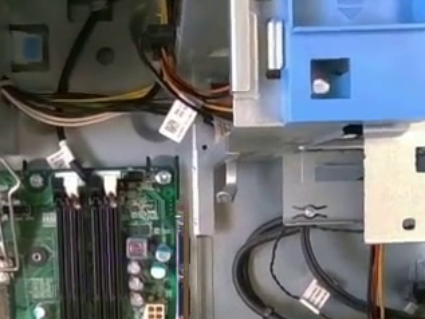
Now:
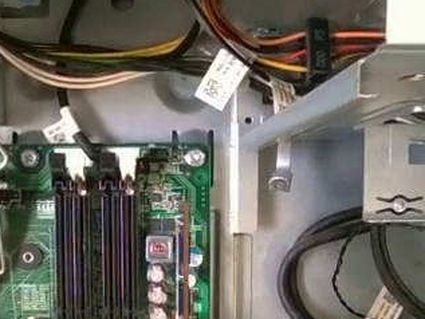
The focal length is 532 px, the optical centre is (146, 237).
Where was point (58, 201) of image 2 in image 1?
[58, 214]
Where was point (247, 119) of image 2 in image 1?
[203, 146]
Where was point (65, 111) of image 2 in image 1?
[62, 144]
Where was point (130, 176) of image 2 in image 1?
[113, 193]
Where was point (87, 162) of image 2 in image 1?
[80, 183]
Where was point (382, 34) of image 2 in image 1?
hidden
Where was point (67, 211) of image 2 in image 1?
[66, 221]
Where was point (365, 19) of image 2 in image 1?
hidden
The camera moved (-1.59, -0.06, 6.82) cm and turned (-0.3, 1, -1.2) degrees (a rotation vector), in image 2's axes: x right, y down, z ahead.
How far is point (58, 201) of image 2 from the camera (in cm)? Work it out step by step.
Same point in image 1: (58, 214)
Lens distortion: small
With the camera's turn undone = (58, 214) rotated by (0.3, -1, 1.2) degrees = (49, 209)
Disparity in x = 49 - 58 = -9 px, too small to triangulate
Depth by eye ≈ 22.9 cm
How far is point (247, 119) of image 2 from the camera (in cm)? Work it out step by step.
Same point in image 1: (203, 146)
Lens distortion: small
With the camera's turn undone = (203, 146) rotated by (0.3, -1, 1.2) degrees = (196, 144)
Disparity in x = 196 - 247 = -51 px
Pixels from centre = 196 - 146 = 50 px
Depth = (focal length × move right - pixels from centre × move ahead) / disparity = (532 × (-1.59) - 50 × 6.82) / (-51) = (-845.88 - 341) / (-51) = -1186.88 / (-51) = 23.3 cm
